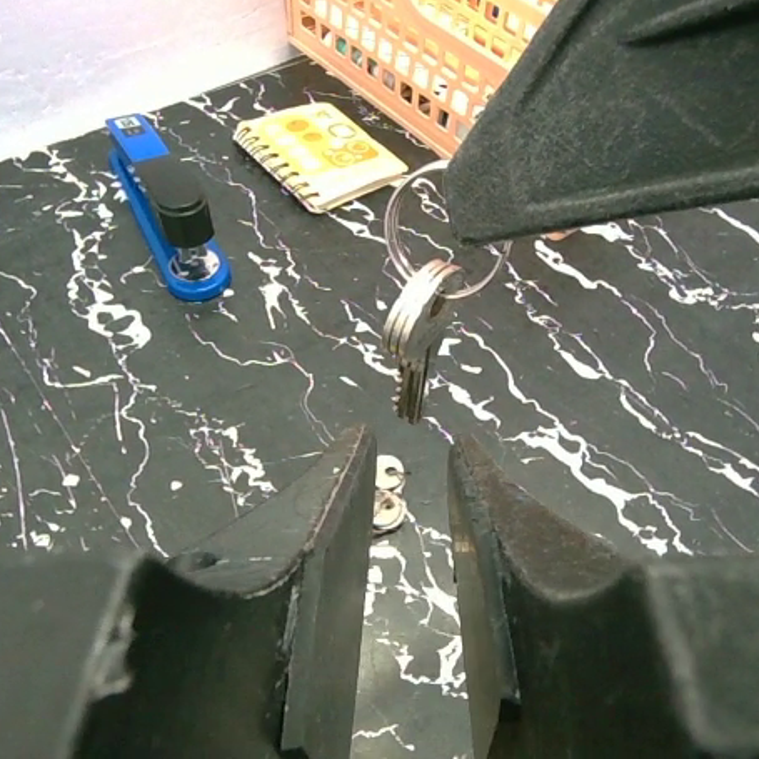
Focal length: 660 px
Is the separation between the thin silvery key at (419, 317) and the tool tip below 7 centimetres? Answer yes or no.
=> Yes
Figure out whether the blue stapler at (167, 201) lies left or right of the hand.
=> Left
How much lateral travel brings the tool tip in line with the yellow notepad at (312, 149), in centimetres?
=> Left by 7.4 centimetres
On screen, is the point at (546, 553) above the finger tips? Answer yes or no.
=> No
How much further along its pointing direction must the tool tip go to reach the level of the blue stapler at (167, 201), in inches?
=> Approximately 8.1 inches
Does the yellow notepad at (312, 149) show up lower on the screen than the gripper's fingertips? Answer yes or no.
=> No
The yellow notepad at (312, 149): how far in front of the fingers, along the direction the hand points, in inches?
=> Approximately 13.0 inches
